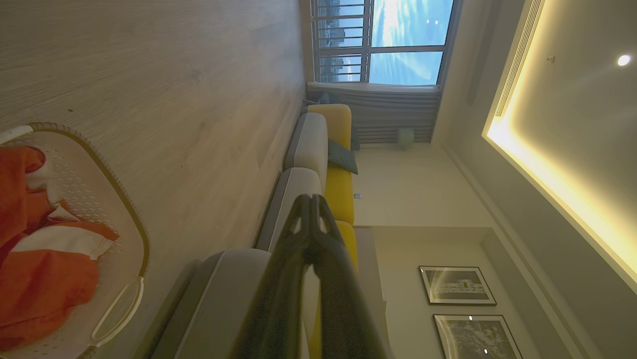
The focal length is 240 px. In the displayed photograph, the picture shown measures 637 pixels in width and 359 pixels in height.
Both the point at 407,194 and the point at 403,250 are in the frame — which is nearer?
the point at 403,250

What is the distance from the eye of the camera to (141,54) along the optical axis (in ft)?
1.99

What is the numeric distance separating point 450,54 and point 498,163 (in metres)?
1.66

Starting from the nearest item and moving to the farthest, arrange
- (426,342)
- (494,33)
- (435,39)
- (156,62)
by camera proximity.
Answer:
(156,62), (426,342), (494,33), (435,39)

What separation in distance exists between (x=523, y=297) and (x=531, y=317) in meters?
0.16

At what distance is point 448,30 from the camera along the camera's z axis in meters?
3.45

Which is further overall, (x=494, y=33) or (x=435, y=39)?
(x=435, y=39)

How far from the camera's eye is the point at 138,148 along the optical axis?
602mm

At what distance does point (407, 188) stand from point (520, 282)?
1522 millimetres

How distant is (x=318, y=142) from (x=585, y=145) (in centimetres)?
247.0

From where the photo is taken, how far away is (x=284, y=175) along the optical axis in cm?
198.1

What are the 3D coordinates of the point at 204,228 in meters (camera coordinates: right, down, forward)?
(-0.421, 0.210, 0.916)

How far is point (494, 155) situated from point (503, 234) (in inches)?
40.64

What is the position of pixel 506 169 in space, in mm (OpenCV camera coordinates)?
(2268, -34, 2840)

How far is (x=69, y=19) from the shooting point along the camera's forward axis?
42.7 centimetres

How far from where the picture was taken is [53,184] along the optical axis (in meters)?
0.36

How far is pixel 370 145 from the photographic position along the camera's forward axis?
170.41 inches

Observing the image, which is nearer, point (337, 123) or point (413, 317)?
point (413, 317)

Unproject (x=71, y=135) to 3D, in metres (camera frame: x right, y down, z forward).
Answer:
(-0.327, -0.050, 0.313)

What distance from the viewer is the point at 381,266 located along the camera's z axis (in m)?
2.68

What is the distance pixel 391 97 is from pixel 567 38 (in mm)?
2083

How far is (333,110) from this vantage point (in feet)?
10.57

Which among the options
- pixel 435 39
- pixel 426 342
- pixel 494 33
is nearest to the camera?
pixel 426 342
